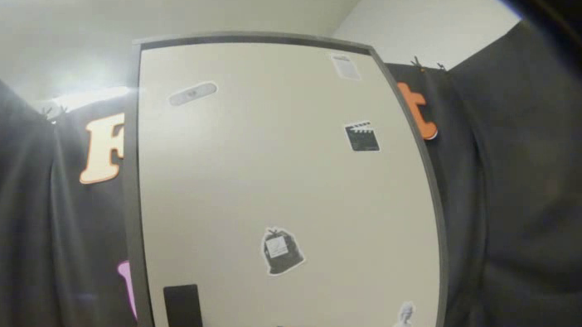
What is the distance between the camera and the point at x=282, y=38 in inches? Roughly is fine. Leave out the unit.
13
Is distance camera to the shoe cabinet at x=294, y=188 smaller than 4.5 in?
no
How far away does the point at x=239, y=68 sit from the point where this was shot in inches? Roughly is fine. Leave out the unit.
11
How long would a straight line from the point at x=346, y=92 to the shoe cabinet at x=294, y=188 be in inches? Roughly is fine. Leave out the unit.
6
